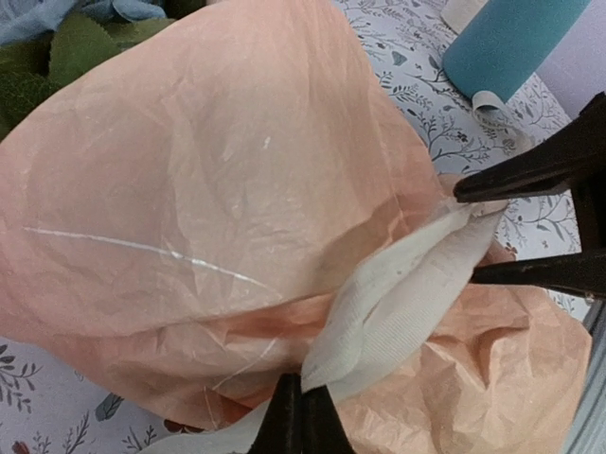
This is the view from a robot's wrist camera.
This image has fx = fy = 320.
At what distance from the camera does the crinkled peach-pink paper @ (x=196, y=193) appear? Round it. Tell me briefly.
It's roughly 0.08 m from the lens.
gripper to the crinkled peach-pink paper: go left or go right? Tell me briefly.
Left for the crinkled peach-pink paper.
